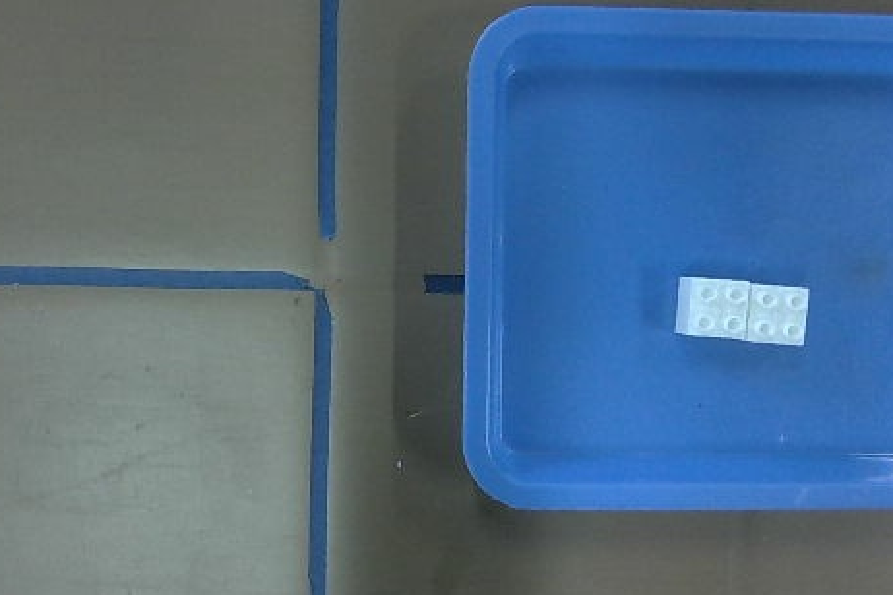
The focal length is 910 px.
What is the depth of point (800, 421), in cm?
51.6
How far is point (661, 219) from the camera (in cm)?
49.9
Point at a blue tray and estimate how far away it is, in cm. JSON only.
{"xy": [812, 150], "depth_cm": 49.7}
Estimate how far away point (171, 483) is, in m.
0.503
